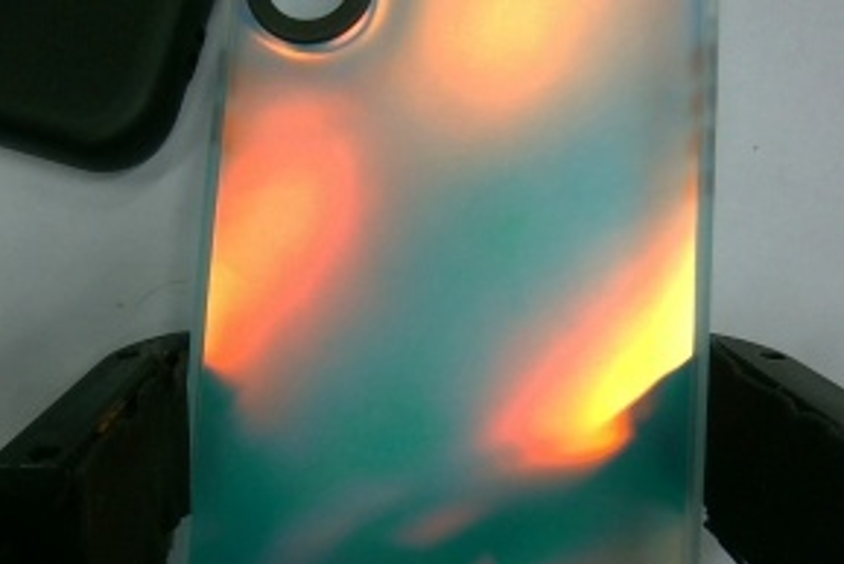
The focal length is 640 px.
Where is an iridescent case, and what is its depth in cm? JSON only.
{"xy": [454, 328], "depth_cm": 8.4}
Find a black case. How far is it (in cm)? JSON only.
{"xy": [54, 77], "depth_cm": 9.6}
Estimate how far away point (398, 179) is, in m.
0.09
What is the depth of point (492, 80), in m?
0.09
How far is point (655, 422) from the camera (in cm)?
8.2
